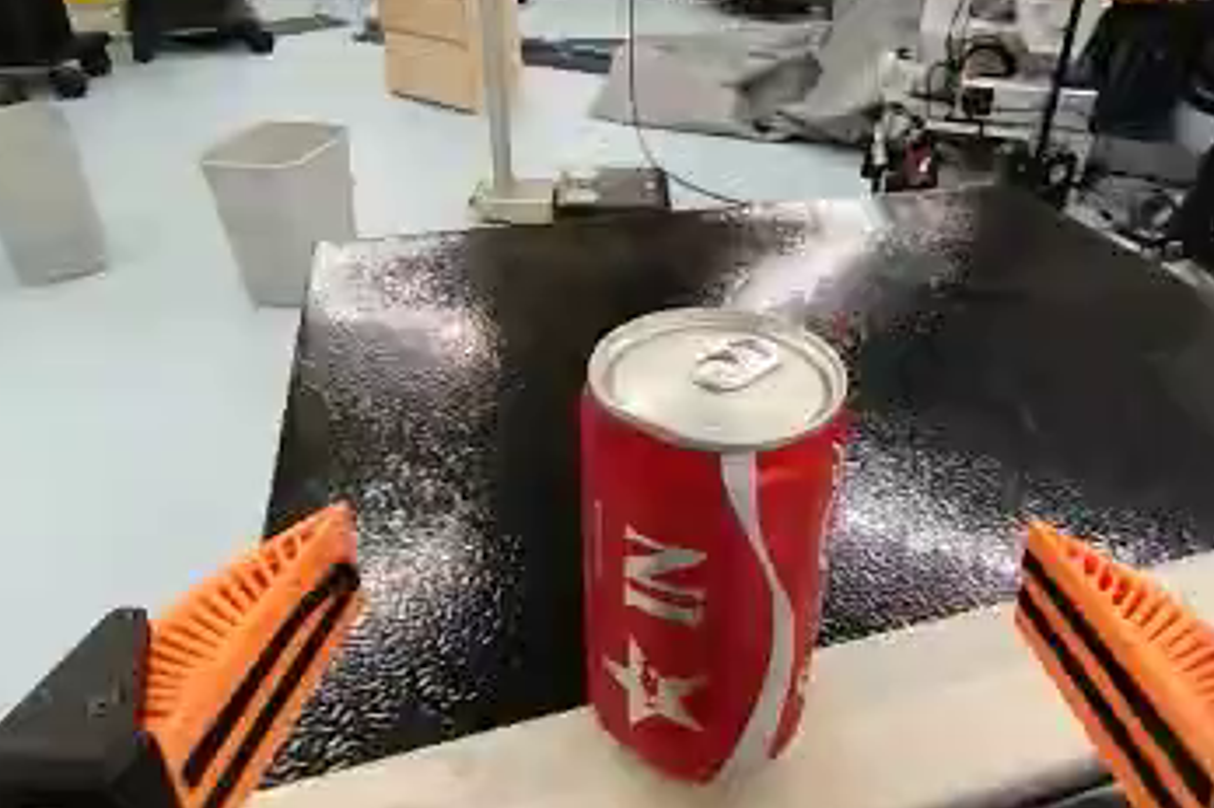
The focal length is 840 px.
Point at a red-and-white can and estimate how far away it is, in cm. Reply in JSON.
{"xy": [715, 424], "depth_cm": 15.9}
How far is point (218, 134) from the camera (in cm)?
322.0
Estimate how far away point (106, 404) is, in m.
1.686
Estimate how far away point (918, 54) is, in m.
2.409
